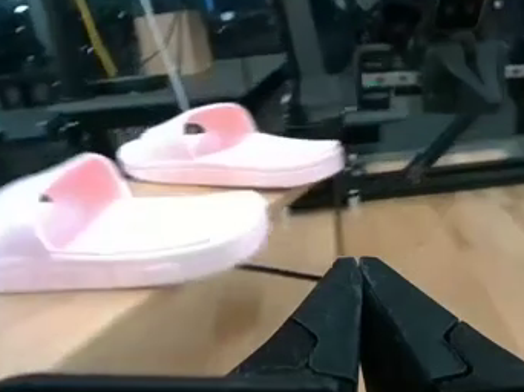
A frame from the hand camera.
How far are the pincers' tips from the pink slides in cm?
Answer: About 27.0 cm.
